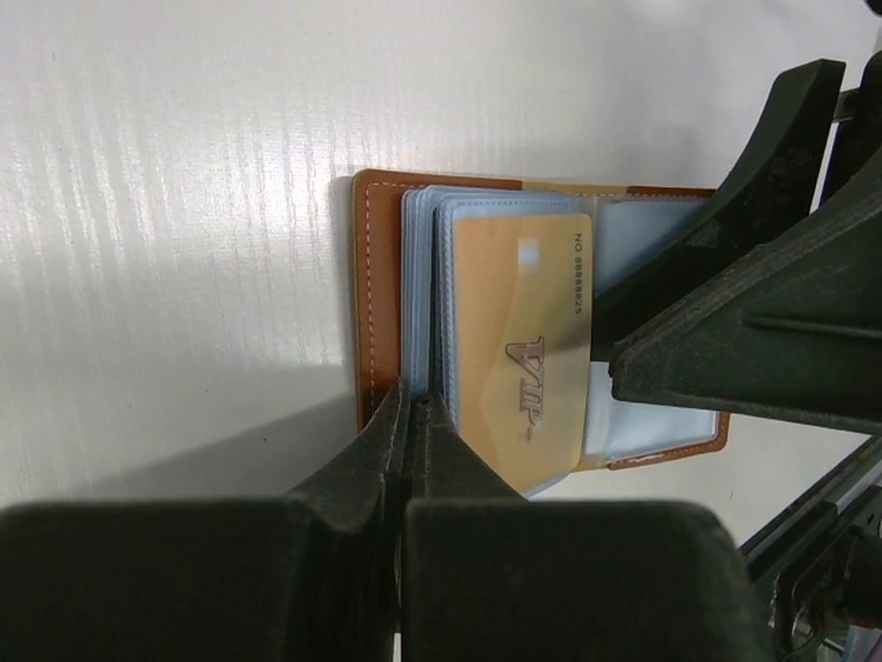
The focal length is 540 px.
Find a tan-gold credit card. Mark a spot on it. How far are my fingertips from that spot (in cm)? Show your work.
Where the fingertips would meet: at (421, 405), depth ~ 14.9 cm
Tan-gold credit card: at (521, 265), depth ~ 15.6 cm
Forward = object depth - fingertip depth = 15.6 - 14.9 = 0.7 cm
Right of the fingertips ~ 2.9 cm
Down from the fingertips ~ -4.0 cm
Straight-line distance = sqrt(forward**2 + right**2 + down**2) = sqrt(0.7**2 + 2.9**2 + (-4.0)**2) = 5.0 cm
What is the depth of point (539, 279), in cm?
16.1
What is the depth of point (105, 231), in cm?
11.0
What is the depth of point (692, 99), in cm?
24.5
